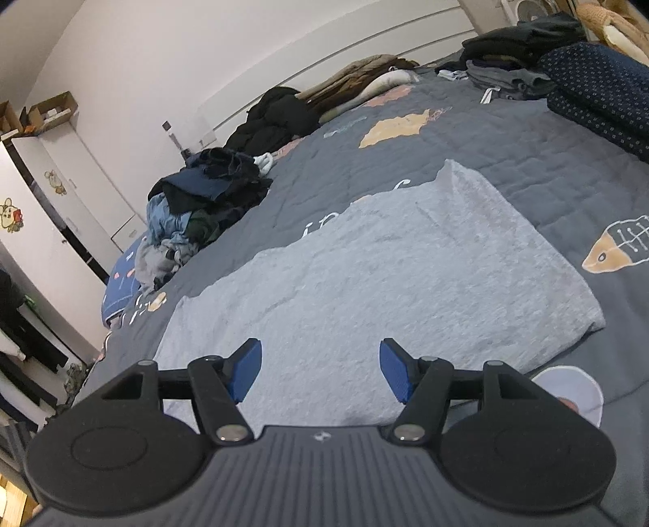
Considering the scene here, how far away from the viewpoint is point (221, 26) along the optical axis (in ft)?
4.345

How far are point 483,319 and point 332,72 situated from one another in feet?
5.521

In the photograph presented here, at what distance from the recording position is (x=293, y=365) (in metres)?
0.274

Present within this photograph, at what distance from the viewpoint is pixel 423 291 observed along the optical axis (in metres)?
0.253

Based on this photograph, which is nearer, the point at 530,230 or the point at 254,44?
the point at 530,230

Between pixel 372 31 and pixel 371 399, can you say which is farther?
pixel 372 31

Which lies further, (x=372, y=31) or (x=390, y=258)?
(x=372, y=31)

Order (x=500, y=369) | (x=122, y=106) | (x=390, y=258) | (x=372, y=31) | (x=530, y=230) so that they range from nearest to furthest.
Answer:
(x=500, y=369)
(x=530, y=230)
(x=390, y=258)
(x=372, y=31)
(x=122, y=106)

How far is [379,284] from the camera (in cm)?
29.3

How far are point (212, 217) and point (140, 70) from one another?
5.780ft

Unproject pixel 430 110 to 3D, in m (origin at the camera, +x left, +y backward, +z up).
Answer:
(-0.296, -0.697, 0.440)

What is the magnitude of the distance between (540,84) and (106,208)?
2733 millimetres

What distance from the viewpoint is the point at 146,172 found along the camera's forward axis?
6.681 ft

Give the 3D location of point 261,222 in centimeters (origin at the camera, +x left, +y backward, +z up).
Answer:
(13.6, -67.0, 11.4)

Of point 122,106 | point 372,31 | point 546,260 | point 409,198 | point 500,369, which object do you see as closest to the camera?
point 500,369

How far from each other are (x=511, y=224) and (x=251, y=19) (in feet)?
6.239

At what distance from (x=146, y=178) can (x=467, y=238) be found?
2.483 m

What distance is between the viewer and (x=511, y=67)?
18.11 inches

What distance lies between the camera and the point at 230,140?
151.3cm

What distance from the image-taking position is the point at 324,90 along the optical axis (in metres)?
1.249

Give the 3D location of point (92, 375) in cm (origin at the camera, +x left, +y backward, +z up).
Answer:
(60.2, -59.2, -27.1)

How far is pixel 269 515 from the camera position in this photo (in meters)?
0.036

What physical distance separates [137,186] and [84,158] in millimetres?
608
